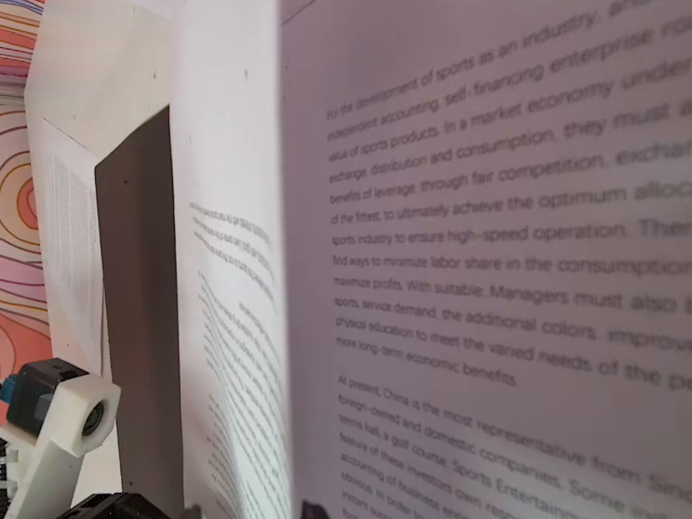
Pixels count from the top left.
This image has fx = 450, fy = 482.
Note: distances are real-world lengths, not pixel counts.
As the crow flies, the point at (437, 417) to the point at (459, 126) is 0.073 meters.
Straight-line distance, the point at (79, 330) to the point at (99, 338): 0.102 meters.
Of the point at (437, 417) and the point at (603, 139), the one with the larger depth is the point at (437, 417).
A straight line from the point at (493, 466) to the point at (603, 139) would be 0.074 meters long.
From the camera's viewpoint, the closer of the point at (486, 341) and the point at (99, 338) is the point at (486, 341).
The point at (459, 126) lies at roughly 0.123 meters from the camera.
Depth-wise, of the point at (79, 330) and the point at (493, 466), the nearer is the point at (493, 466).
